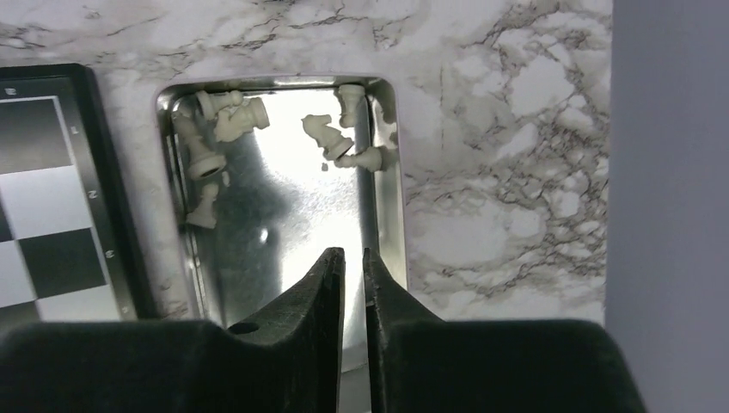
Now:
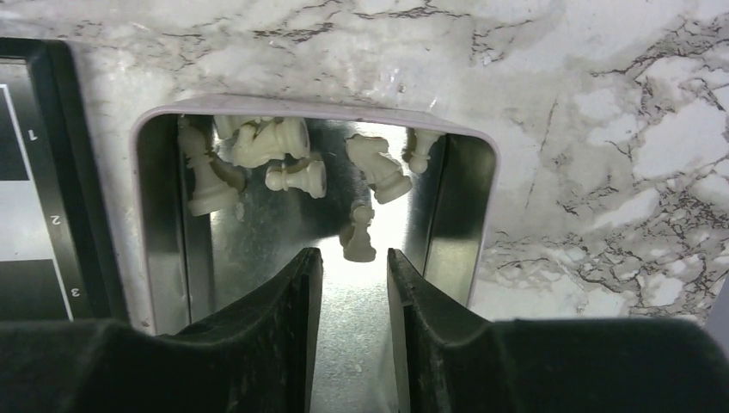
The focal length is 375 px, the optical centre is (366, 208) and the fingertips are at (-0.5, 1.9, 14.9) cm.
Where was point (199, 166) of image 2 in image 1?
[191, 142]
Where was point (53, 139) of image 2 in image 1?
[89, 133]
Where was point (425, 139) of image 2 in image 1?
[351, 100]
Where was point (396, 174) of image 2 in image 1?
[340, 136]
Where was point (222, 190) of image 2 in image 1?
[211, 155]
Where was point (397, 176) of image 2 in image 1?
[341, 138]
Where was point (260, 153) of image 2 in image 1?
[236, 129]
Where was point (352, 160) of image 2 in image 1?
[307, 132]
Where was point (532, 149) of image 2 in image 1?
[434, 104]
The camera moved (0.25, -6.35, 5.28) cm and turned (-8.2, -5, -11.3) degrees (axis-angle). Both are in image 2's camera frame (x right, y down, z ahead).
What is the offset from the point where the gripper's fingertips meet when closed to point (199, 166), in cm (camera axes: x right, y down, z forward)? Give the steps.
In image 1: (191, 142)
Lens distortion: small
Without the rotation = (191, 142) rotated by (8.2, 5, 11.3) degrees = (244, 58)
Shift in y = 58 - 166 = -108 px
Pixels from centre = 58 - 208 = -150 px
Depth = (focal length × move down - pixels from centre × move ahead) / shift = (375 × (-6.35) - (-150) × 5.28) / (-108) = (-2381.25 - (-792)) / (-108) = -1589.25 / (-108) = 14.7 cm
Right of the camera = (x - centre x) × depth / focal length = (199 - 366) × 14.7 / 375 = -6.5 cm
Down from the camera = (y - centre y) × depth / focal length = (166 - 208) × 14.7 / 375 = -1.6 cm
From the fingertips = (right, down, depth) - fingertips = (-6.5, -1.6, 14.7) - (-0.5, 1.9, 14.9) = (-6.0, -3.5, -0.2) cm
Is that point where the fingertips would close? no
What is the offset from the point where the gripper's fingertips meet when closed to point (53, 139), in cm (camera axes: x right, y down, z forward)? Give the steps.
In image 1: (89, 133)
Lens distortion: small
Without the rotation = (89, 133) rotated by (8.2, 5, 11.3) degrees = (149, 31)
Shift in y = 31 - 139 = -108 px
Pixels from centre = 31 - 208 = -177 px
Depth = (focal length × move down - pixels from centre × move ahead) / shift = (375 × (-6.35) - (-177) × 5.28) / (-108) = (-2381.25 - (-934.56)) / (-108) = -1446.69 / (-108) = 13.4 cm
Right of the camera ≈ -11.4 cm
Down from the camera ≈ -2.5 cm
From the fingertips = (right, down, depth) - fingertips = (-11.4, -2.5, 13.4) - (-0.5, 1.9, 14.9) = (-10.9, -4.4, -1.5) cm
Is that point where the fingertips would close? no
